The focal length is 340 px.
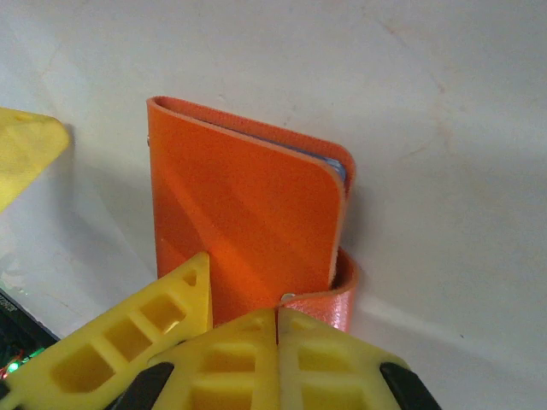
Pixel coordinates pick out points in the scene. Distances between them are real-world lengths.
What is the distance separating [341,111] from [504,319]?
0.07 meters

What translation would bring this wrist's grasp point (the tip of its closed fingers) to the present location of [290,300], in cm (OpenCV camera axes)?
(0.4, -0.6, 0.3)

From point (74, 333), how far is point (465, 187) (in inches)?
3.90

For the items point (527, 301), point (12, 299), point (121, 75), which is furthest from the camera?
point (12, 299)

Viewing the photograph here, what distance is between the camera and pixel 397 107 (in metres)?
0.08

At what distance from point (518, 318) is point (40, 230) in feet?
0.83

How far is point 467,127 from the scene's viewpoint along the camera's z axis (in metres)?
0.07

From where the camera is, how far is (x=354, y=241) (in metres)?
0.10

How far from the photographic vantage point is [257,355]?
0.07m

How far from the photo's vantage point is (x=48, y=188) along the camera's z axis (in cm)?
19.1

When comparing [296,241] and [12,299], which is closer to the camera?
[296,241]

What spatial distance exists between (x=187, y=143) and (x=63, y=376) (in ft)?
0.23

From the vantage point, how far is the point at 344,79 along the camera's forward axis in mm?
83

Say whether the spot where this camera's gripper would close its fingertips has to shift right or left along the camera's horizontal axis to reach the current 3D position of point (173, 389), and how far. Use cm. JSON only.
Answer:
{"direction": "left", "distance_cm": 1.8}

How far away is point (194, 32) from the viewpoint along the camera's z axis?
0.10 meters

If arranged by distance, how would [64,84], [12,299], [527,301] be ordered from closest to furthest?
[527,301] → [64,84] → [12,299]

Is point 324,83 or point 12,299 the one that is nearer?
point 324,83

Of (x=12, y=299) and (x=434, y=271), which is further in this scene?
(x=12, y=299)

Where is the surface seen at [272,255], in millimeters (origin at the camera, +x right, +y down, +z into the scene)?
(0, 16, 103)

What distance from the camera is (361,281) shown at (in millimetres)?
102

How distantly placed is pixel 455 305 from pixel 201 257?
78 millimetres

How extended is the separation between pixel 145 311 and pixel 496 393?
0.324ft

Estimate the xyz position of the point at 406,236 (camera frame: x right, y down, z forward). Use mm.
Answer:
(36, 8, 89)

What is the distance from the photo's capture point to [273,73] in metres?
0.09

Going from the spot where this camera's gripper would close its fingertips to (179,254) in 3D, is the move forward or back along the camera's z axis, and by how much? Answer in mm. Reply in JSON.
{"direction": "forward", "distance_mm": 34}

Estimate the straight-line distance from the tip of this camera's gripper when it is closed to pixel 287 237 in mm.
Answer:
25

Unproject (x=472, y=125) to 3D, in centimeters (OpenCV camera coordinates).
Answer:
(4.4, -1.7, 7.2)
